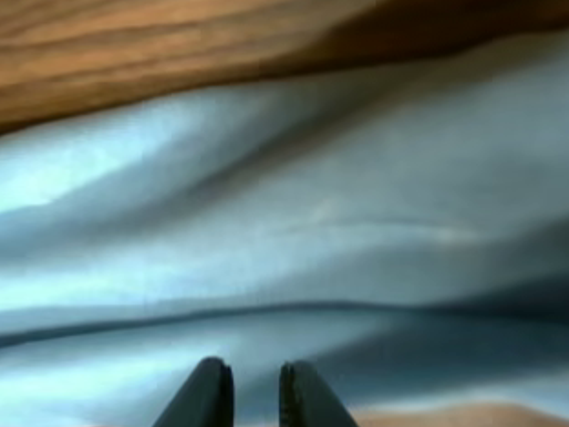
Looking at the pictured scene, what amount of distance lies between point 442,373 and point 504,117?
85 millimetres

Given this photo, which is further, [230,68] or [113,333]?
[113,333]

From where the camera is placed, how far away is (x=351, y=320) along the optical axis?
0.182m

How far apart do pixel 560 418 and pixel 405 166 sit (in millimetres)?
115

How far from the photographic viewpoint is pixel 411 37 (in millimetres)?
129

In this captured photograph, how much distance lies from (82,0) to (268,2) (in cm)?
4.6

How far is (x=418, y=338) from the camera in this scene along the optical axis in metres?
0.180

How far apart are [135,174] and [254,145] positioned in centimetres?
3.6

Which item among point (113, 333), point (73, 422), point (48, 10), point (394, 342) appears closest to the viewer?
point (48, 10)

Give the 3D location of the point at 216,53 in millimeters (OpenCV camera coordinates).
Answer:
(-17, -38, 140)

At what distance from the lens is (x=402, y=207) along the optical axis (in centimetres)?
15.2

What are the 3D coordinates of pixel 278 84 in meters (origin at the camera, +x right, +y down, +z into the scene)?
(-0.002, -0.031, 0.141)

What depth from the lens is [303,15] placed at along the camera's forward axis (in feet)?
0.426

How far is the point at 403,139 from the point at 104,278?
0.342ft

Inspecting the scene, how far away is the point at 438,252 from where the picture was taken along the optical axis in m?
0.161

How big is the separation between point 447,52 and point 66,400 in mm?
190

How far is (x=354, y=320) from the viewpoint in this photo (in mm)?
181

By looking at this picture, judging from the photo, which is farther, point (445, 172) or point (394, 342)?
point (394, 342)

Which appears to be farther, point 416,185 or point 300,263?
point 300,263

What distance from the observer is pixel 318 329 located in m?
0.185

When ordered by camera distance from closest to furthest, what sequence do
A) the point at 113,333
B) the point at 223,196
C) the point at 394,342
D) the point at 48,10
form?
the point at 48,10
the point at 223,196
the point at 394,342
the point at 113,333

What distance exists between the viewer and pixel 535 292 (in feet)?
0.541

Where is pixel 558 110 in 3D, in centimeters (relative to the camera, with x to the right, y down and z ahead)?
(5.8, -2.2, 12.8)
